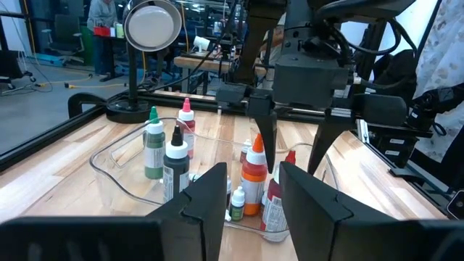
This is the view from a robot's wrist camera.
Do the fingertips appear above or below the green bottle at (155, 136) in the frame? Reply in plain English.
In the frame, the fingertips are below the green bottle at (155, 136).
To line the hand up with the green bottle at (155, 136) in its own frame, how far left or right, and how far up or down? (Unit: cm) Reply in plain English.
You'd move 13.3 centimetres left and 7.4 centimetres down.
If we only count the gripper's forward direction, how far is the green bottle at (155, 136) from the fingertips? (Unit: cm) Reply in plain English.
Around 24.4 centimetres forward.
